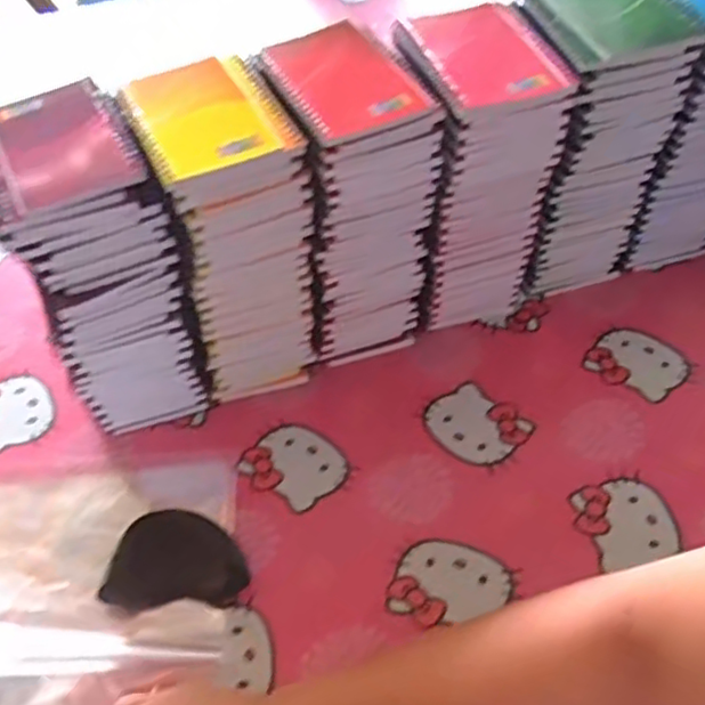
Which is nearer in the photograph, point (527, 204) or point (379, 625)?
point (379, 625)

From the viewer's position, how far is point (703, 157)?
63.6 centimetres

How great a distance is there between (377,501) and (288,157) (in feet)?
0.86

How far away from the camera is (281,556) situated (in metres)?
0.53

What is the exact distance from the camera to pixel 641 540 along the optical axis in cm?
53.5

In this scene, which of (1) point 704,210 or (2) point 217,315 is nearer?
(2) point 217,315

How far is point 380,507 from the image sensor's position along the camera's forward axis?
1.827ft

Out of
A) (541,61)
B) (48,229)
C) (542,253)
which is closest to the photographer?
(48,229)

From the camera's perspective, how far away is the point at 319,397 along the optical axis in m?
0.63

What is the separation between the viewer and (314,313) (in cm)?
60.1

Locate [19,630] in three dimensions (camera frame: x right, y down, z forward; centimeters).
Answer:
(-23.5, 19.7, 48.7)

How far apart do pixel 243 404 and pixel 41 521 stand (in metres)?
0.19

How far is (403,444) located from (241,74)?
307mm

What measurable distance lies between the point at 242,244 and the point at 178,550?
9.02 inches

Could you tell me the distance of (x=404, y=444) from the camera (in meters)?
0.59

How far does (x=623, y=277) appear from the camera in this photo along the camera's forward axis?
70.4 centimetres

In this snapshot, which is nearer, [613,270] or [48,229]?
[48,229]

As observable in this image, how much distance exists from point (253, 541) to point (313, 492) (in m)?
0.06

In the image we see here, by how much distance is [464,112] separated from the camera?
0.51 m

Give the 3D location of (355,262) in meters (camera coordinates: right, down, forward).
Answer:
(0.002, -0.069, 0.580)

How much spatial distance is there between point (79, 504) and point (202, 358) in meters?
0.15

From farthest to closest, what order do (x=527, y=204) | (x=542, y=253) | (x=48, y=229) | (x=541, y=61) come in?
1. (x=542, y=253)
2. (x=527, y=204)
3. (x=541, y=61)
4. (x=48, y=229)

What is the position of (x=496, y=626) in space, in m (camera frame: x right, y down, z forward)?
(0.074, 0.142, 0.357)
